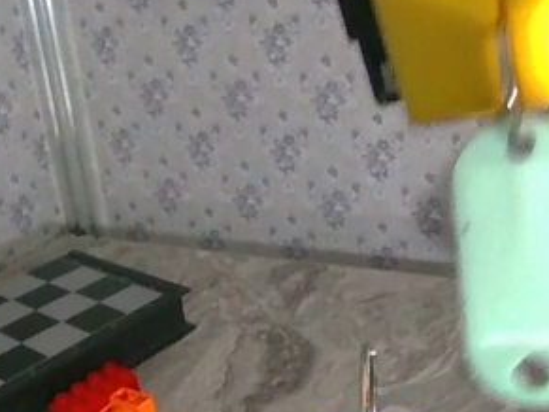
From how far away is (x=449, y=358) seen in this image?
24.35 inches

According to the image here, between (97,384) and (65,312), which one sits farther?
(65,312)

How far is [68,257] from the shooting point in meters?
0.792

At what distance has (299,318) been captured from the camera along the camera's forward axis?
70.8 cm

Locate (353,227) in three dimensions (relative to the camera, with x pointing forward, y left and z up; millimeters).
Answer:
(876, -95, -26)

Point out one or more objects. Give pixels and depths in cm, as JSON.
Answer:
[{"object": "key", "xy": [529, 282], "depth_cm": 11.3}]

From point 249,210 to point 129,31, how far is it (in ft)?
0.860

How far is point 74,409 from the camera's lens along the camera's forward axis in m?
0.585

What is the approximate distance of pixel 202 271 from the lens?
824 mm

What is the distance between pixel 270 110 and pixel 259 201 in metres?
0.118

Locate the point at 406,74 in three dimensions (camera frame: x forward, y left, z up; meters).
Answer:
(0.135, -0.024, 0.024)

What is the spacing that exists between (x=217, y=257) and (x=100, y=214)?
25.2 centimetres

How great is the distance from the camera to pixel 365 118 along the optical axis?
0.820 meters

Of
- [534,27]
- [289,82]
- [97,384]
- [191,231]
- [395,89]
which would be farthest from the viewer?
[191,231]

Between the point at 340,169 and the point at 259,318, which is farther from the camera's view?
the point at 340,169

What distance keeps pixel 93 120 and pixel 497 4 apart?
916mm

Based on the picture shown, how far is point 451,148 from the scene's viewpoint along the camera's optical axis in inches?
31.00

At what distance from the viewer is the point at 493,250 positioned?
113 millimetres
